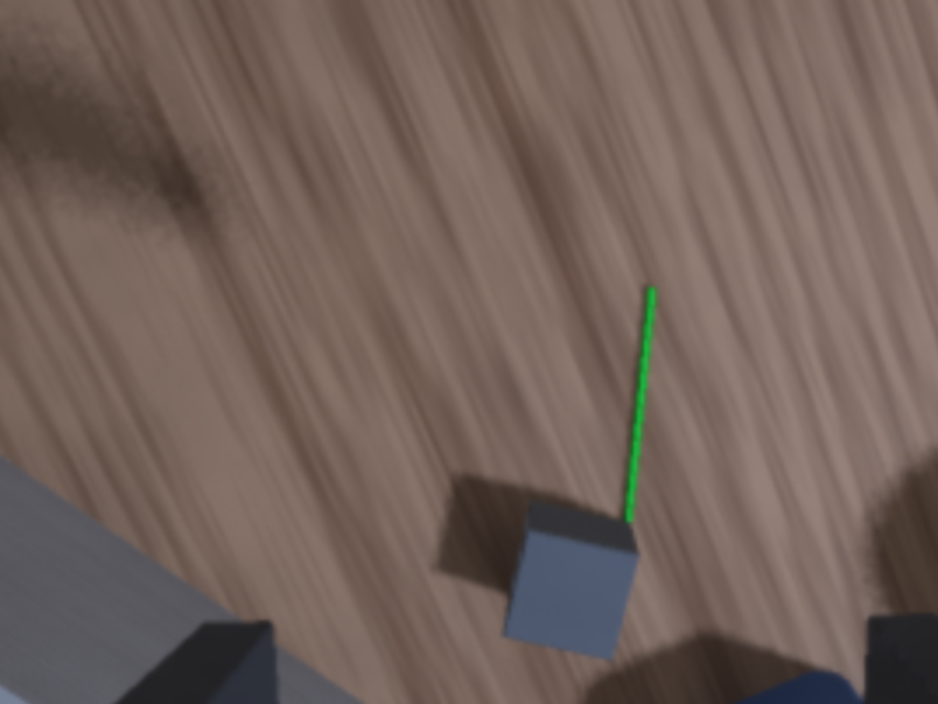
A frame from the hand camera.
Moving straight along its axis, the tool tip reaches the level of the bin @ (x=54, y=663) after 12.2cm.
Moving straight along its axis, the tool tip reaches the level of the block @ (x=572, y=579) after 15.9cm.
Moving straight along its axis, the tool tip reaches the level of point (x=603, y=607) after 15.9cm.
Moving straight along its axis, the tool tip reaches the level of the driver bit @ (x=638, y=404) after 19.3cm.
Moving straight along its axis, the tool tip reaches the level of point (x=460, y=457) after 19.5cm.
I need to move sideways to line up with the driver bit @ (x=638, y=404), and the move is 2.3cm right.
